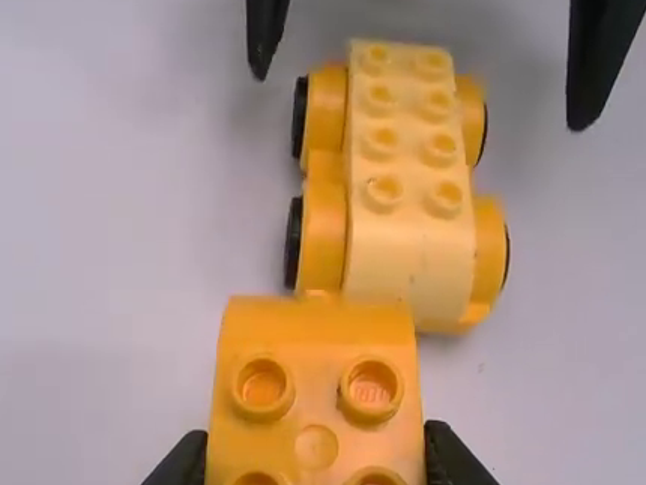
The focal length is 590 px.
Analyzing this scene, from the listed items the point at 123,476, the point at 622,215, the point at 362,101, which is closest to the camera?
the point at 123,476

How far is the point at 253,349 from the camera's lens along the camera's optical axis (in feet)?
0.308

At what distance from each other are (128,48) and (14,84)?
43 mm

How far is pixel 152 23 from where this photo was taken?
228 millimetres

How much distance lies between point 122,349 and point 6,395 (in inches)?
1.23

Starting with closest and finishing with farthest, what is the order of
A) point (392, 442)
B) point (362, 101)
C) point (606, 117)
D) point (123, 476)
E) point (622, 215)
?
1. point (392, 442)
2. point (123, 476)
3. point (362, 101)
4. point (622, 215)
5. point (606, 117)

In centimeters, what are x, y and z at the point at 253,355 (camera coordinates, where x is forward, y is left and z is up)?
(9.1, 1.1, -1.8)

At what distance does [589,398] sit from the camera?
17.2cm

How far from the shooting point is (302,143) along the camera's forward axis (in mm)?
190

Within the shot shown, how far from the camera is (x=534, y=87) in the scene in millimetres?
236

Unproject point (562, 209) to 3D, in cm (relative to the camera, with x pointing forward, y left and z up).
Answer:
(20.7, -8.4, 1.2)

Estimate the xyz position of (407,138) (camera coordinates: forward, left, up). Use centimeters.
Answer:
(16.2, -2.3, 2.9)

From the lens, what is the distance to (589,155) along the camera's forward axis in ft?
0.727

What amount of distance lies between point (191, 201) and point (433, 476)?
132 mm

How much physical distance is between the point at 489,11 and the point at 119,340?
0.675 feet

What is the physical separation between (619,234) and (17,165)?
8.03 inches

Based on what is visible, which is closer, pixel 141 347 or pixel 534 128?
pixel 141 347

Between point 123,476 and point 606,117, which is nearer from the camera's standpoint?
point 123,476

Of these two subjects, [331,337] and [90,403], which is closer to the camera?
[331,337]

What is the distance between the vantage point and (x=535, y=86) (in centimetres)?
23.7

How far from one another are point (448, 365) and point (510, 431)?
24mm

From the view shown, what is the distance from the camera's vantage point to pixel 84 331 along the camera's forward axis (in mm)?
163

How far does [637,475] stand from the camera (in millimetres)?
162
